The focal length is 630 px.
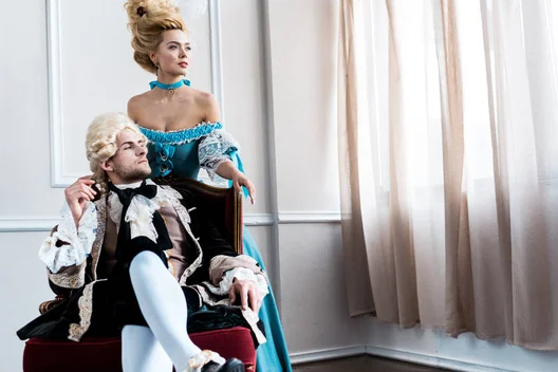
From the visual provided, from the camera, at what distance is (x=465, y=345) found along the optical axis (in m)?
2.87

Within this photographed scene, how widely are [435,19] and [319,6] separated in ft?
2.96

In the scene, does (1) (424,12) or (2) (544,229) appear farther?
(1) (424,12)

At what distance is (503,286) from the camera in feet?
8.18

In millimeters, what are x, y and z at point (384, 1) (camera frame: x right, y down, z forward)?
(543, -952, 3285)

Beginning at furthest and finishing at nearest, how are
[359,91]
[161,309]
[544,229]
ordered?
[359,91]
[544,229]
[161,309]

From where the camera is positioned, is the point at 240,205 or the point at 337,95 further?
the point at 337,95

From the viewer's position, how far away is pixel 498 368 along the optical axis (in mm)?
2680

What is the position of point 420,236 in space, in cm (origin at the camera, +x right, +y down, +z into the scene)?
(67, 24, 300)

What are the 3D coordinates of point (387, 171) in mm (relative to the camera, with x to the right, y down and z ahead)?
(558, -73, 3267)

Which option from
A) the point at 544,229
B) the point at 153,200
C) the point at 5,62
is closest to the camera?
the point at 153,200

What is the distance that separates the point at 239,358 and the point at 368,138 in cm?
197

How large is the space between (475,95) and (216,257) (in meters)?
1.46

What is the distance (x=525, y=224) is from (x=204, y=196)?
124 centimetres

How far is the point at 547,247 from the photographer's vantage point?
7.73 feet

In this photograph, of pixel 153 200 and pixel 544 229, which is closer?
pixel 153 200

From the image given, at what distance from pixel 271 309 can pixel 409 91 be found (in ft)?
4.62

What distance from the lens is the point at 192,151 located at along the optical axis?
224cm

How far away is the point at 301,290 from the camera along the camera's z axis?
337 centimetres

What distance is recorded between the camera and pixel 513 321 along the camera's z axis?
247 cm

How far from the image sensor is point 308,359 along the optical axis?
332 centimetres

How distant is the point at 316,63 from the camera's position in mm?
3554

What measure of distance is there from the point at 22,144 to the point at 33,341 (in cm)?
134
